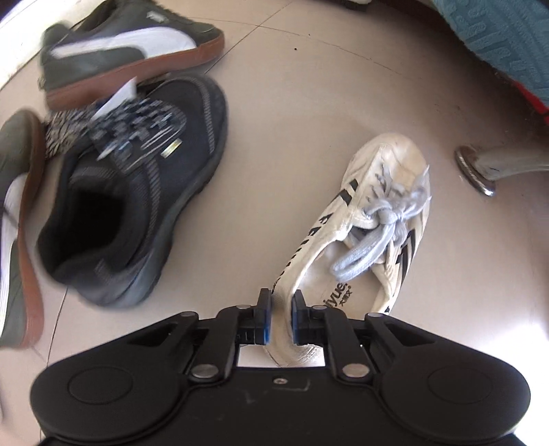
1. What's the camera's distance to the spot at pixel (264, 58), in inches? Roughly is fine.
About 12 in from the camera.
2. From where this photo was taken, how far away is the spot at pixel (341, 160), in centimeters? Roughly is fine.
Somewhere near 26 cm.
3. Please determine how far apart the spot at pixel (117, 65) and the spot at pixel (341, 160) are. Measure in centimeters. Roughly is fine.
Looks like 25 cm.
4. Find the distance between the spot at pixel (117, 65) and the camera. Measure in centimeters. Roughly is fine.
16 cm from the camera.
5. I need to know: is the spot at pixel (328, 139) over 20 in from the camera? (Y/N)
N
